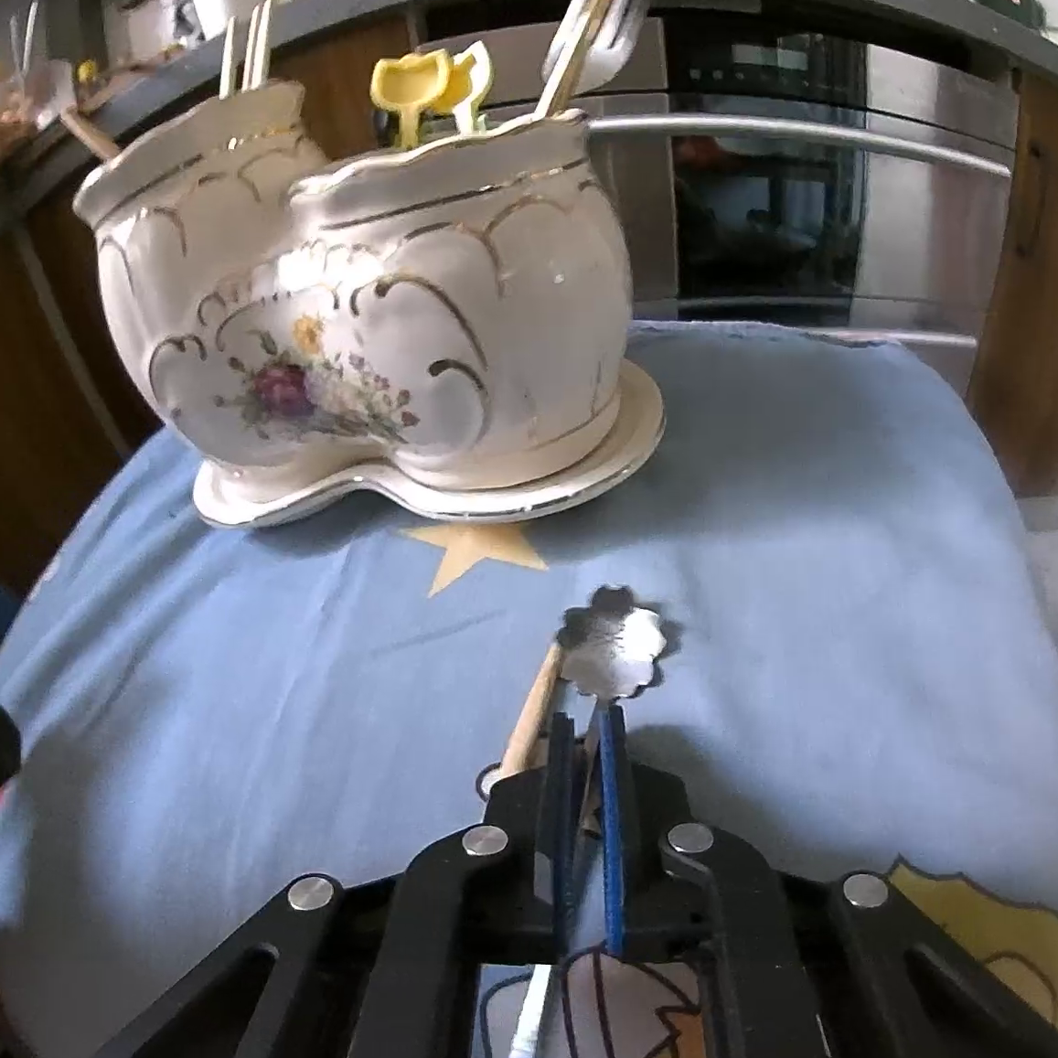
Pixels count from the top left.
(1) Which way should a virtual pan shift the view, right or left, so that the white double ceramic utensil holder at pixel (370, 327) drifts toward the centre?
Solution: Left.
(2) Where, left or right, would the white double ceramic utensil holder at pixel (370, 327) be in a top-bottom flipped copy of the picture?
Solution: Left.
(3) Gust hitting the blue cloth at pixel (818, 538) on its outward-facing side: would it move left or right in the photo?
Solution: Left.
